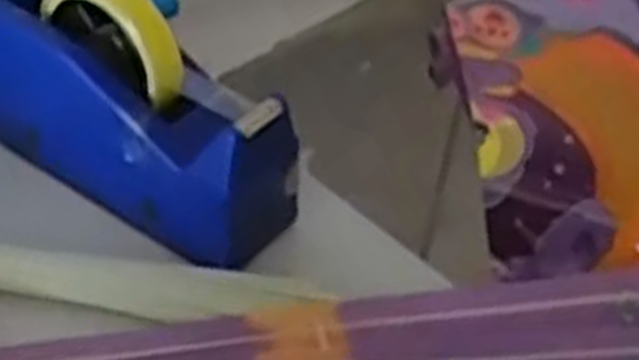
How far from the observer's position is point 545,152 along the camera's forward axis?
0.816 meters

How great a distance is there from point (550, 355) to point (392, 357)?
0.284 ft

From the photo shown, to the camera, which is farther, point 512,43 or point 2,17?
point 512,43

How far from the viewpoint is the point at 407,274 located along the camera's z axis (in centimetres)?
69.2

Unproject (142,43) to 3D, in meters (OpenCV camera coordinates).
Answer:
(-0.096, -0.074, 0.643)

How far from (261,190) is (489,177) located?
0.231 m

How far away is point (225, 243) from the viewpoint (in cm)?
63.8

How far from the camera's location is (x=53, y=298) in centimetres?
62.6

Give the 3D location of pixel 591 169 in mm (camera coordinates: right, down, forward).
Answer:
(188, -7, 811)

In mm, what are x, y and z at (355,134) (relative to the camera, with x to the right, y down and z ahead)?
(47, -58, 1511)

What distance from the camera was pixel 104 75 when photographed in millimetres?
653

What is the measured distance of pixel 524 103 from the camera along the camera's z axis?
33.72 inches

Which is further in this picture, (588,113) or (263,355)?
(588,113)

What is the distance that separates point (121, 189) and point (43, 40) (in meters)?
0.092

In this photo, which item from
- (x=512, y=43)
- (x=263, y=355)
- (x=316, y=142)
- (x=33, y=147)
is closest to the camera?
(x=263, y=355)

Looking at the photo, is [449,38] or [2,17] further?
[449,38]

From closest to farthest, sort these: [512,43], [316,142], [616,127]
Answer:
[616,127] → [512,43] → [316,142]

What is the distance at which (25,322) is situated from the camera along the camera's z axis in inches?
24.39

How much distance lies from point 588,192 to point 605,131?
0.051 metres

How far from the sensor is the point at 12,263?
63.1 centimetres

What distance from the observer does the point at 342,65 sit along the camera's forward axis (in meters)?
1.604

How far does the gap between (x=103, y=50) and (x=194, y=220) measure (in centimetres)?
10.9

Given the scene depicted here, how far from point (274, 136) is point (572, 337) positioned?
0.643 ft
